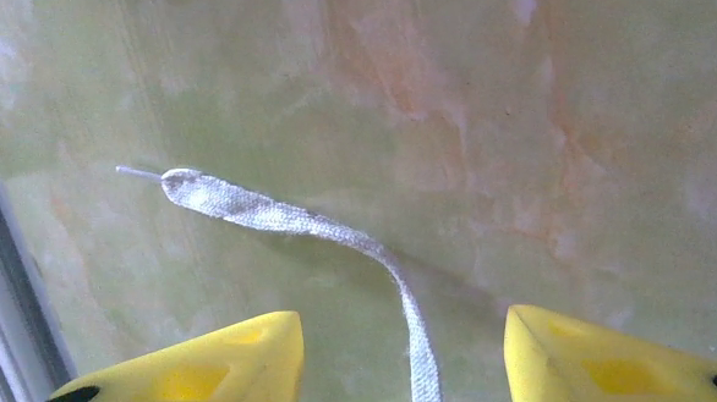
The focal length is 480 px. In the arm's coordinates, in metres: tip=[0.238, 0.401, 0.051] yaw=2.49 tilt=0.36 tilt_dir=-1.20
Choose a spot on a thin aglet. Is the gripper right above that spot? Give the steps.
Thin aglet: pixel (126, 170)
Spot straight below the gripper: (444, 247)
Offset right in the picture ≈ -0.104 m
Offset up in the picture ≈ 0.015 m
Picture right, in the arm's axes = (cos(yaw), sin(yaw)) = (cos(2.49), sin(2.49)) = (-0.795, 0.606)
Picture up, in the arm's axes = (-sin(yaw), cos(yaw)) = (-0.606, -0.795)
Move = offset right × picture right + offset up × picture up = -0.104 × (-0.795, 0.606) + 0.015 × (-0.606, -0.795) = (0.074, -0.075) m
New position = tip + move = (0.238, 0.401) + (0.074, -0.075) = (0.312, 0.326) m
Distance to move = √(0.074² + (-0.075)²) = 0.105 m
Lined up (within 0.02 m)? 0.105 ≥ 0.02, so no
